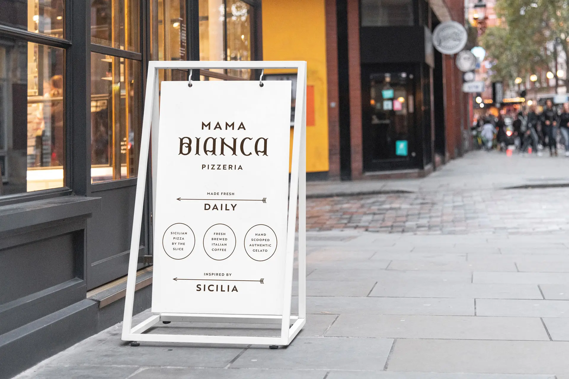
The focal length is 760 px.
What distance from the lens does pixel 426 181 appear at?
19.1 metres

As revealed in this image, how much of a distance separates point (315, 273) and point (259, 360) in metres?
3.13

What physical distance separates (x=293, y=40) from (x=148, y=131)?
49.7 ft

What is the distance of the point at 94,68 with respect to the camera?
523 centimetres

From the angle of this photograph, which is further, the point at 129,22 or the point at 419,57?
the point at 419,57

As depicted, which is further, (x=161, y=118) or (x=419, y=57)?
(x=419, y=57)

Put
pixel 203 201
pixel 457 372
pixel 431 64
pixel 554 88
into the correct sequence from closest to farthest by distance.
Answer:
pixel 457 372
pixel 203 201
pixel 431 64
pixel 554 88

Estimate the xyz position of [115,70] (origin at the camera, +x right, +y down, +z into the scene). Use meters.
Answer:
(-1.24, -0.87, 5.55)

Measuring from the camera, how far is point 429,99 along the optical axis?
73.9 ft

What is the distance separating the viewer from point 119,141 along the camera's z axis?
18.8ft

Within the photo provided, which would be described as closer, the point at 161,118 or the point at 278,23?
the point at 161,118

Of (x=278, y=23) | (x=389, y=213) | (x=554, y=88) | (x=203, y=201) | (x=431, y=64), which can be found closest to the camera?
(x=203, y=201)

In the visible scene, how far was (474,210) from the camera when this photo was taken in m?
13.1

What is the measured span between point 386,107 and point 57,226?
1606 cm

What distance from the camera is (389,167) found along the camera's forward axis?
20.1m

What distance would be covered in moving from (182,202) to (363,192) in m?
12.2

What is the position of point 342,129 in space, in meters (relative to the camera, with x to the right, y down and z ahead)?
(1.49, -1.56, 19.55)

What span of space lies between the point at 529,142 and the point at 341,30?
53.1 feet

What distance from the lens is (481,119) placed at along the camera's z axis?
163 ft

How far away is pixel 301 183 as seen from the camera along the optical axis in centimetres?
490

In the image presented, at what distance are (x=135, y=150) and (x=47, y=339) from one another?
1.99m

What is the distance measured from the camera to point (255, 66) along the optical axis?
4.67 metres

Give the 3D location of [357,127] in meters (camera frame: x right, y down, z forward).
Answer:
(1.88, -1.59, 19.52)
